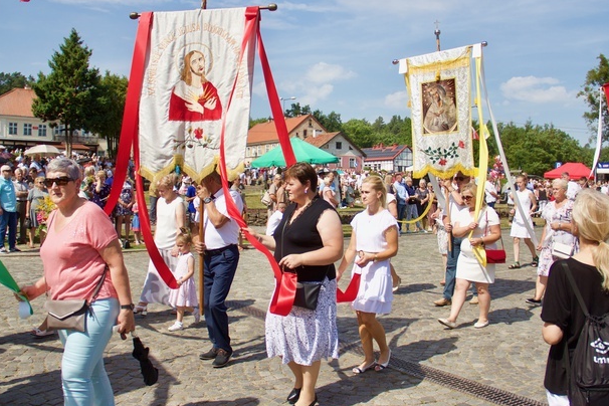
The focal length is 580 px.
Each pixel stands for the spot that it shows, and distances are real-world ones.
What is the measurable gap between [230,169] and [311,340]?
1.99 m

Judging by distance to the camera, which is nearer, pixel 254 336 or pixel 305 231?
pixel 305 231

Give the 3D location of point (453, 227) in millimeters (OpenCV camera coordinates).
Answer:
(1953, 322, 7567)

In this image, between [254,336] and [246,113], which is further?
[254,336]

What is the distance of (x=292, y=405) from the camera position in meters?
4.52

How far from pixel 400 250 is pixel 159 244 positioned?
26.8 ft

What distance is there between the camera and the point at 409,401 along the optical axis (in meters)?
4.74

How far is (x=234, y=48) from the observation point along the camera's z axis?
226 inches

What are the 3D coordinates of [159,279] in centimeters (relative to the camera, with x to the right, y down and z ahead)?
(-182, 96, 728)

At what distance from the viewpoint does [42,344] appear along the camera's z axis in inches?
247

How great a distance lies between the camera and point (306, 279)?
4.37m

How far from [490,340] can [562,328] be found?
3920mm

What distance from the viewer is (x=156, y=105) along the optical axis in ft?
19.2

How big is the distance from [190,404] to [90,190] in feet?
36.6

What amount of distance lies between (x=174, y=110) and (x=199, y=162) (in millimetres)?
586

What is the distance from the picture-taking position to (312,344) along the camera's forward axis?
4.38 meters

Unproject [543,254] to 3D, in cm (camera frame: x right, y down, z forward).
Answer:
(329, 71, 796)

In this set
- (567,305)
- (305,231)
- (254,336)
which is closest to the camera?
(567,305)

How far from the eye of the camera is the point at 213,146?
19.1ft

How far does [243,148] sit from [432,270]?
678cm

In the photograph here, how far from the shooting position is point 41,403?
465cm

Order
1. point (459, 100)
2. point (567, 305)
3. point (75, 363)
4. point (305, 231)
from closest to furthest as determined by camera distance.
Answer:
point (567, 305) → point (75, 363) → point (305, 231) → point (459, 100)

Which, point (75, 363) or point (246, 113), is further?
point (246, 113)
